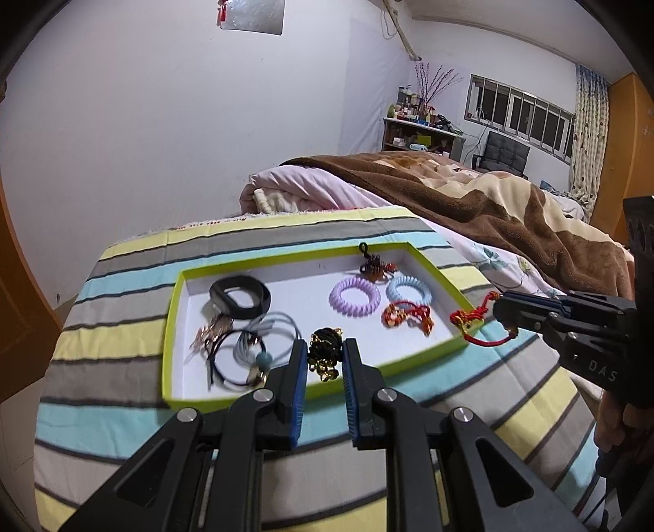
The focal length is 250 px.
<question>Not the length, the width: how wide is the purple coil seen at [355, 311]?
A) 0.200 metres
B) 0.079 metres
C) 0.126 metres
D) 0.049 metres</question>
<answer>D)</answer>
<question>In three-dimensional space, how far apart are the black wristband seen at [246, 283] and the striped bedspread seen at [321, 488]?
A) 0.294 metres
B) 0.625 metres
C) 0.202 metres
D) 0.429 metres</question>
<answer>C)</answer>
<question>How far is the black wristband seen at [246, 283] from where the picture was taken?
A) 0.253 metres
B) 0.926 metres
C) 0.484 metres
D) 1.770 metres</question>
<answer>A)</answer>
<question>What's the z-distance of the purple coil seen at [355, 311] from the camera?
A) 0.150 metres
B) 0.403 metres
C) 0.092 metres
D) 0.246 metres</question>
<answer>D)</answer>
